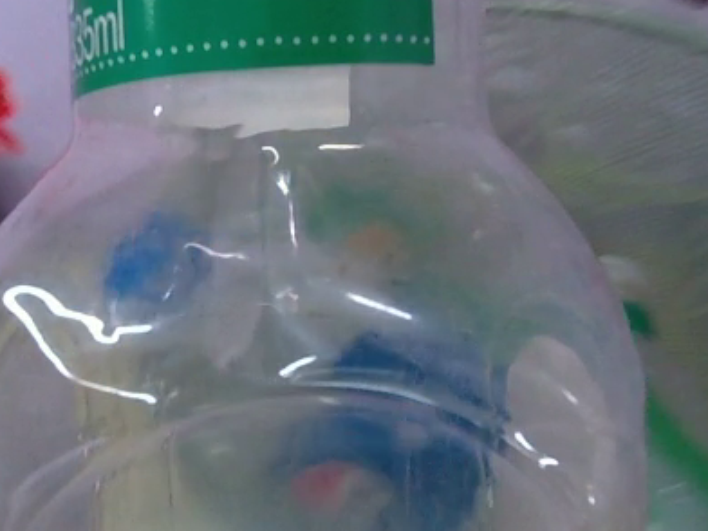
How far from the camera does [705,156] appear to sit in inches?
12.18

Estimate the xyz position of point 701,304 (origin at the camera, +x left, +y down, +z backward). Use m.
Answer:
(-0.158, 0.018, -0.338)

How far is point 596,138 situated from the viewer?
1.089 feet

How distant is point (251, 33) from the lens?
0.061 metres

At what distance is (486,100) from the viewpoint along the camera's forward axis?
325 millimetres

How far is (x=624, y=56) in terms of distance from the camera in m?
0.303

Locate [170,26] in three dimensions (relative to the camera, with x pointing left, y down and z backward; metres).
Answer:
(0.017, -0.022, -0.062)

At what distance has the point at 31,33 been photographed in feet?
1.513

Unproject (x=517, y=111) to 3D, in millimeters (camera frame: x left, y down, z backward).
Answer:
(-74, -71, -331)

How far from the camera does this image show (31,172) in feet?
1.837

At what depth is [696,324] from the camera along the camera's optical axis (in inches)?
13.48

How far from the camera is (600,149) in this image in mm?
334
